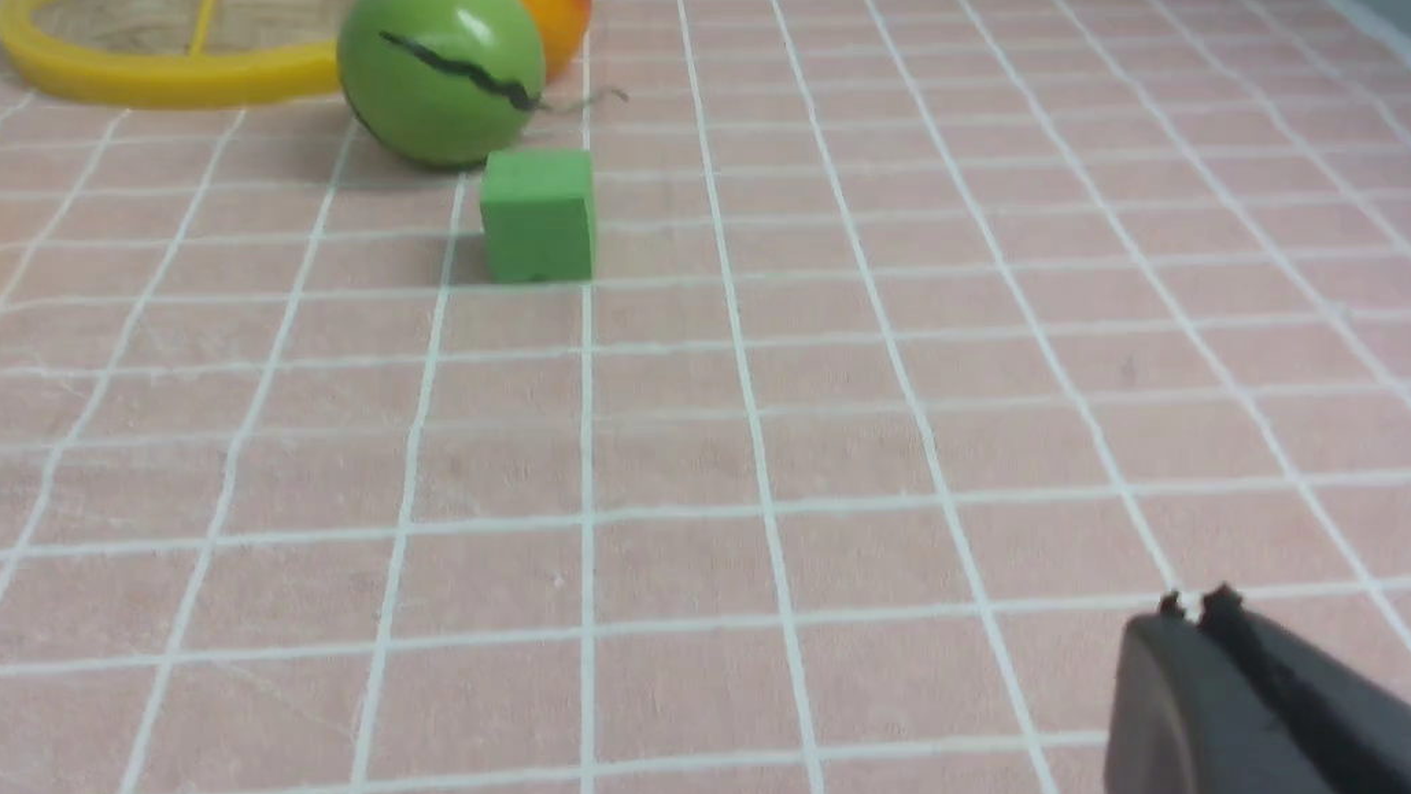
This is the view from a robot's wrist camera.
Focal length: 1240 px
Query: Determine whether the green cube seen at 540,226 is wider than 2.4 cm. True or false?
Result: true
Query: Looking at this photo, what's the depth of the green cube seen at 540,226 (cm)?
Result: around 40.6 cm
